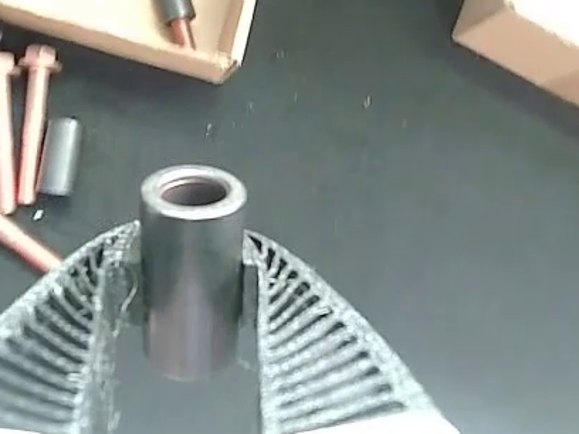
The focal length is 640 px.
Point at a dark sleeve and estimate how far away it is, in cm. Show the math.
Position in the image: (193, 291)
Opposite edges: (193, 165), (193, 380)
Size in the image = 380 - 165 = 215 px
Real size ~ 4.2 cm
Depth = focal length * real size / size in the image = 640 * 4.2 / 215 = 12.5 cm
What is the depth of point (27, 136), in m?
0.325
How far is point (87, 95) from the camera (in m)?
0.342
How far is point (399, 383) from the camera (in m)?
0.089
